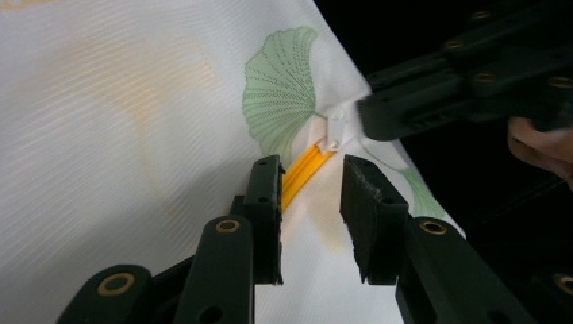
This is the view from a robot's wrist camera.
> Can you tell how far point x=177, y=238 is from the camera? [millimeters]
88 mm
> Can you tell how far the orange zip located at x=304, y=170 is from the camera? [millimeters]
128 mm
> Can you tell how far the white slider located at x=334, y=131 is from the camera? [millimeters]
143 mm
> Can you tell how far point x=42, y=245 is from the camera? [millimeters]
66 mm
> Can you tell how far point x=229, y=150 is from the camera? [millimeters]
106 mm
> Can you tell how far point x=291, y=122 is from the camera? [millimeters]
129 mm
